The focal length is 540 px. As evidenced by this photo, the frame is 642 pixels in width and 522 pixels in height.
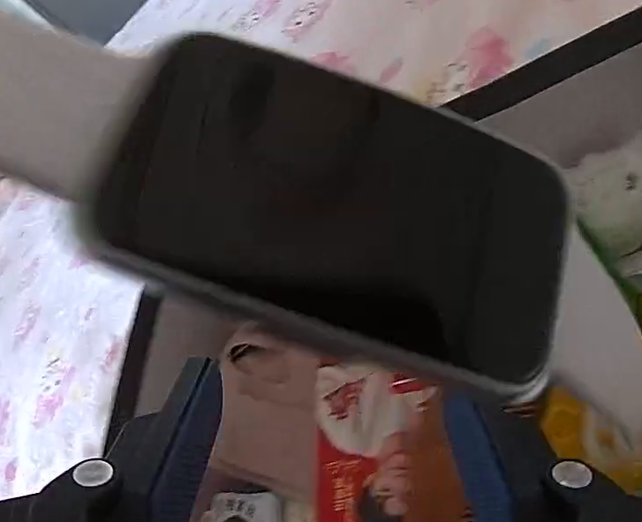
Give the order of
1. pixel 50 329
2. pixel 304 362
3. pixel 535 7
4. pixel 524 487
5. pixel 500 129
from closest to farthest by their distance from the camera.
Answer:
pixel 524 487 < pixel 500 129 < pixel 304 362 < pixel 535 7 < pixel 50 329

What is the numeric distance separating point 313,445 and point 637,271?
15.7 cm

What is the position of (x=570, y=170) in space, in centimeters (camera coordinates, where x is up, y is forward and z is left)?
(3.8, 21.7, -10.9)

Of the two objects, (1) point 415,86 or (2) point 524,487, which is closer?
(2) point 524,487

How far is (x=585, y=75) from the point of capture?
7.60 inches

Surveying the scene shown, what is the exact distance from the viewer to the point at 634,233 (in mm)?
189

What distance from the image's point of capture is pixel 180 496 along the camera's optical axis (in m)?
0.086

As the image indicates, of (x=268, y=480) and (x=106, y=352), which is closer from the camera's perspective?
(x=268, y=480)

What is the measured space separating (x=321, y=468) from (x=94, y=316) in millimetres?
418

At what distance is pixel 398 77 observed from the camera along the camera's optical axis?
1.432 feet

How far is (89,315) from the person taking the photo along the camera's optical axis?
573mm

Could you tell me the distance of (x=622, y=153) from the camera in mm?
202

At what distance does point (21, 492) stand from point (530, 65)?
58.8cm

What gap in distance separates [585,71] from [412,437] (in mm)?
163

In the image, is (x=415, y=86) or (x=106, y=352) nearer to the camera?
(x=415, y=86)

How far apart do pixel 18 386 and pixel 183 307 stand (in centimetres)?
43.7

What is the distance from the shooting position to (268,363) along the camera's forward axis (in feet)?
0.880

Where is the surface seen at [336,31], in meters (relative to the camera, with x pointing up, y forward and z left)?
(0.250, 0.555, -0.017)

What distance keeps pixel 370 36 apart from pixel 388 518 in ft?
1.463

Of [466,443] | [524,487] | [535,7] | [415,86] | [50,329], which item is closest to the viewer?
[524,487]

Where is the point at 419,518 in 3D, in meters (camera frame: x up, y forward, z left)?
(-0.095, 0.182, -0.036)

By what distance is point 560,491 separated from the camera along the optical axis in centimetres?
7.2

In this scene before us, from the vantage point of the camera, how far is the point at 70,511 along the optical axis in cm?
6.8
